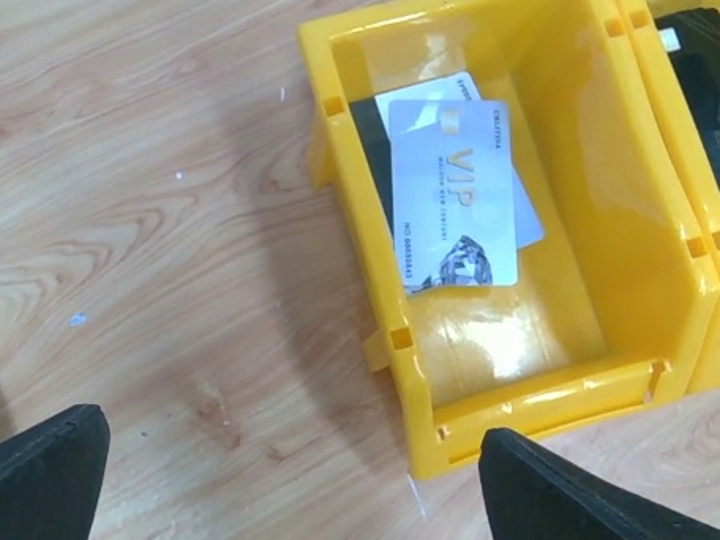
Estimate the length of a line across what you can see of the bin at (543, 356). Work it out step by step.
True size: about 12.0 cm
Edges: (357, 253), (668, 154)
Size in pixels = sqrt((668 - 357)^2 + (253 - 154)^2) = 326 px
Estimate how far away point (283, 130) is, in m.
0.329
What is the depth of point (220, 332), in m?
0.318
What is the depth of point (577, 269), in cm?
31.6
